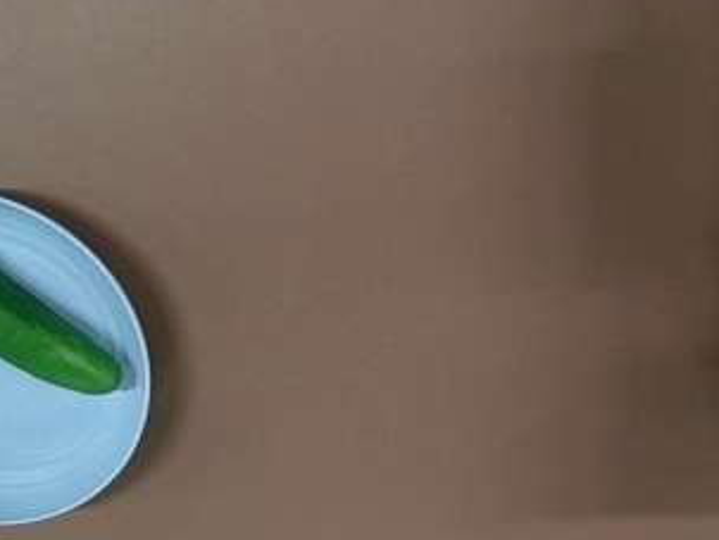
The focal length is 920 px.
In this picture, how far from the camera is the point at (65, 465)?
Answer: ~640 mm
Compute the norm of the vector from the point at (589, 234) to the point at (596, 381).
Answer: ~100 mm
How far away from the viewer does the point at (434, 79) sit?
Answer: ~558 mm
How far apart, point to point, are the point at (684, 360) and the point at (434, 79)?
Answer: ~242 mm
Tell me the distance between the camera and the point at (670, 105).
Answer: ~541 mm
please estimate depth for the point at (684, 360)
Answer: ~579 mm
